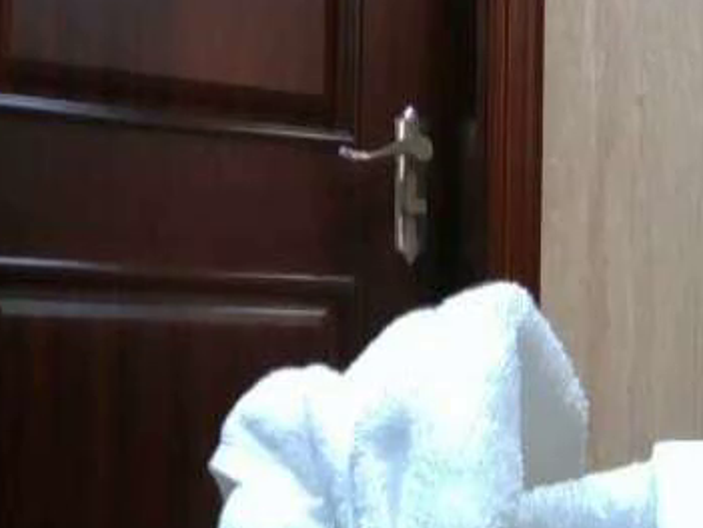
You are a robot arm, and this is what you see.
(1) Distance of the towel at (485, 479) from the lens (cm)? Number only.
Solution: 17.0
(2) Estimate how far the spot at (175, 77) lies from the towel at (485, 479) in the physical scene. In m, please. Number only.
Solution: 0.689
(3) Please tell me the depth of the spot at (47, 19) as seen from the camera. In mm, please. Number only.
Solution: 751
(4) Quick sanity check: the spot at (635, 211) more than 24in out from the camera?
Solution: yes
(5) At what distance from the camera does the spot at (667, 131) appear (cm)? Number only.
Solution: 81.9
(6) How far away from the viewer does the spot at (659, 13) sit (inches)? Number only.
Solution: 32.6
